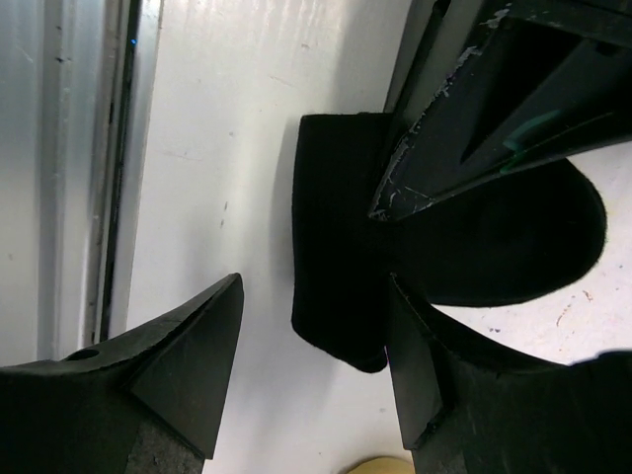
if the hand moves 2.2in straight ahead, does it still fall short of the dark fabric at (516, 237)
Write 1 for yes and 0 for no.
0
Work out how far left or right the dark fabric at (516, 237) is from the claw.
3.6in to the right
